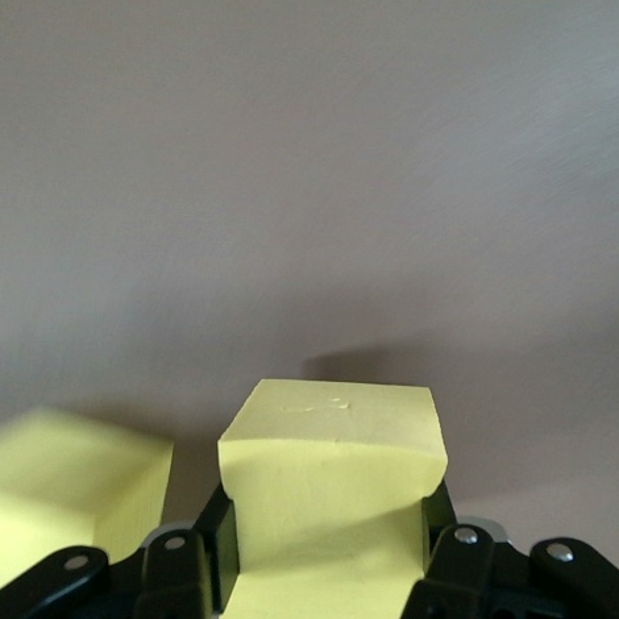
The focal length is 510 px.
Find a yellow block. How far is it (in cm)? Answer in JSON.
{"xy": [329, 464], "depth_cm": 13.2}
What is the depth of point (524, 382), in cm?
20.6
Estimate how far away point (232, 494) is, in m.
0.14
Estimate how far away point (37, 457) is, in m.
0.19
